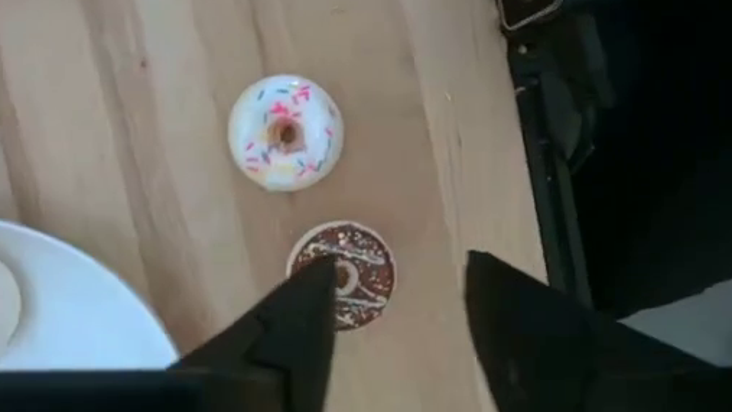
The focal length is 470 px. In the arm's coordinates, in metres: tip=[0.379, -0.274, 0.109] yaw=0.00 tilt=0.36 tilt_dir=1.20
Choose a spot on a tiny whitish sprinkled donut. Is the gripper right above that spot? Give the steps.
Tiny whitish sprinkled donut: at (286, 120)
Where the gripper would land: (347, 224)
Error right in the image ≈ -0.026 m
Error up in the image ≈ 0.044 m
Image right, in the arm's axes = (cos(yaw), sin(yaw)) = (cos(0.00), sin(0.00)) = (1.000, 0.000)
Image up, in the arm's axes = (-sin(yaw), cos(yaw)) = (0.000, 1.000)
Move = error right · image right + error up · image up = -0.026 · (1.000, 0.000) + 0.044 · (0.000, 1.000) = (-0.026, 0.044) m
Target = tip + move = (0.379, -0.274) + (-0.026, 0.044) = (0.353, -0.230) m
Length of the move = √((-0.026)² + 0.044²) = 0.051 m
Lined up (within 0.02 m)? 0.051 ≥ 0.02, so no
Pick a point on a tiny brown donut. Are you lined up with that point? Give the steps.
Tiny brown donut: at (344, 240)
Where the gripper would land: (347, 224)
Error right in the image ≈ -0.002 m
Error up in the image ≈ -0.007 m
Image right, in the arm's axes = (cos(yaw), sin(yaw)) = (cos(0.00), sin(0.00)) = (1.000, 0.000)
Image up, in the arm's axes = (-sin(yaw), cos(yaw)) = (0.000, 1.000)
Move = error right · image right + error up · image up = -0.002 · (1.000, 0.000) + (-0.007) · (0.000, 1.000) = (-0.002, -0.007) m
Target = tip + move = (0.379, -0.274) + (-0.002, -0.007) = (0.377, -0.281) m
Length of the move = √((-0.002)² + (-0.007)²) = 0.007 m
Lined up (within 0.02 m)? 0.007 < 0.02, so yes
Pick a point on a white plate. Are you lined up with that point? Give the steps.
White plate: at (91, 328)
Where the gripper would land: (347, 224)
Error right in the image ≈ -0.113 m
Error up in the image ≈ -0.045 m
Image right, in the arm's axes = (cos(yaw), sin(yaw)) = (cos(0.00), sin(0.00)) = (1.000, 0.000)
Image up, in the arm's axes = (-sin(yaw), cos(yaw)) = (0.000, 1.000)
Move = error right · image right + error up · image up = -0.113 · (1.000, 0.000) + (-0.045) · (0.000, 1.000) = (-0.113, -0.045) m
Target = tip + move = (0.379, -0.274) + (-0.113, -0.045) = (0.266, -0.319) m
Length of the move = √((-0.113)² + (-0.045)²) = 0.122 m
Lined up (within 0.02 m)? 0.122 ≥ 0.02, so no
